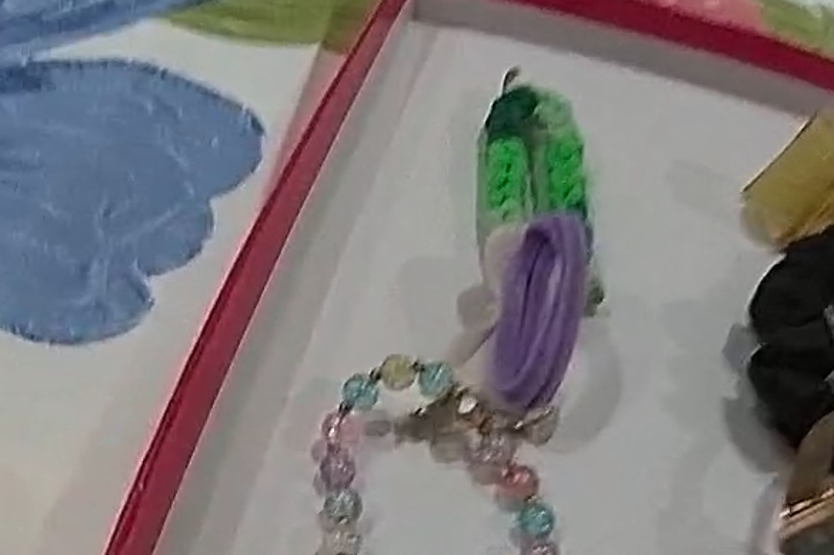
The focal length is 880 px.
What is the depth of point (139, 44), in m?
0.249
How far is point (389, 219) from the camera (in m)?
0.239
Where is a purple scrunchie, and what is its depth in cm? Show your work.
Pixel: (547, 281)
Edge pixels: (520, 412), (560, 213)
Size in pixels = √((560 − 520)² + (412 − 213)²) = 203 px
True size ≈ 4.9 cm
Distance from the camera = focal length × true size ÷ size in pixels = 880 × 4.9 ÷ 203 = 21.2 cm
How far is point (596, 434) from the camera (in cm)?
21.0
